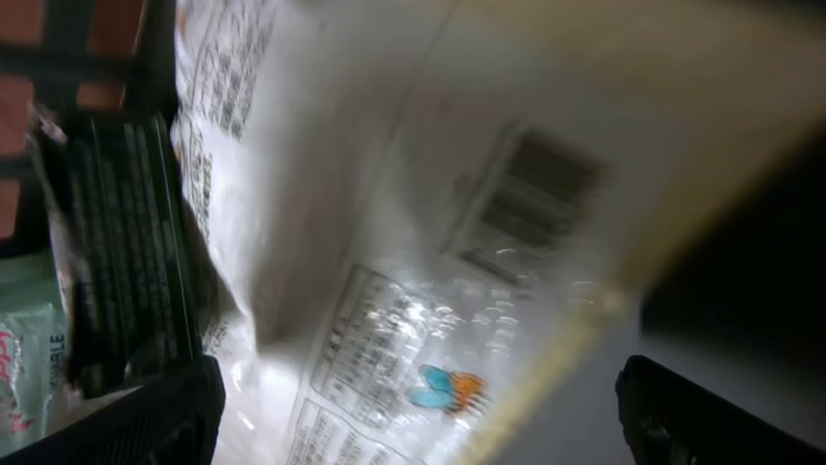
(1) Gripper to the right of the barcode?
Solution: no
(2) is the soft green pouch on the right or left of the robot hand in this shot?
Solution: left
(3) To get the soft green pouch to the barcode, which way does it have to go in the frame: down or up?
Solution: up
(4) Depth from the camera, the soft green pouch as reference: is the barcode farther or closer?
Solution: closer
